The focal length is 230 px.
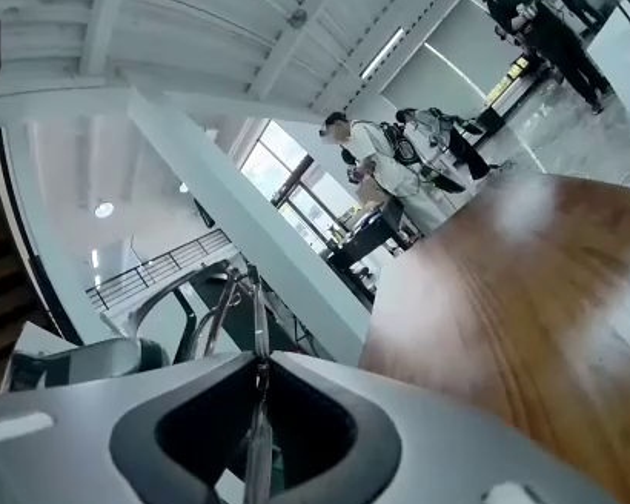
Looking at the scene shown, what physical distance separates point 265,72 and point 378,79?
3562 mm

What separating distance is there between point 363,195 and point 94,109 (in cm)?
526.3

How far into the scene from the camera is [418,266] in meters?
0.75

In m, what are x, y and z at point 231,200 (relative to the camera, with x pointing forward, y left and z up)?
(1.098, 0.419, 0.263)

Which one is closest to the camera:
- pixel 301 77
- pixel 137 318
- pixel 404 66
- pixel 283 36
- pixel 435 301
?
pixel 435 301

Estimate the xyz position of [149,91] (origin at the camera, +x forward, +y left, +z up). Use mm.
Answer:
(1119, 1092, 1126)

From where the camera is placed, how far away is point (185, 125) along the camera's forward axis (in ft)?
3.79

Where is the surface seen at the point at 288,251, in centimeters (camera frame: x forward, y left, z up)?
(111.5, 12.8, 0.3)

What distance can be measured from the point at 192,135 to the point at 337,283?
1191 millimetres

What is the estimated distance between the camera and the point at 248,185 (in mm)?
1203

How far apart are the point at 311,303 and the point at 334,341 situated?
25.0 cm

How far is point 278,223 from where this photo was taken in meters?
1.19

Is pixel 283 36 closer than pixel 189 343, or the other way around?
pixel 189 343

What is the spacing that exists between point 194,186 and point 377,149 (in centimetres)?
136.9

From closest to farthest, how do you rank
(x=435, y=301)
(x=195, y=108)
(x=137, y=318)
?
(x=435, y=301), (x=137, y=318), (x=195, y=108)

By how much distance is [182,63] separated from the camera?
143.6 centimetres

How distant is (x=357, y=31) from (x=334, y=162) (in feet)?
9.92

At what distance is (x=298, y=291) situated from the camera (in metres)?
1.15

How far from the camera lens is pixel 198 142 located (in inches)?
45.01

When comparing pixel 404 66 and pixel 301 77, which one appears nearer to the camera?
pixel 301 77

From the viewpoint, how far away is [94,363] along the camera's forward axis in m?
0.08

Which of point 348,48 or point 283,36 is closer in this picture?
point 283,36

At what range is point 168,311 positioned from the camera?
102.3cm
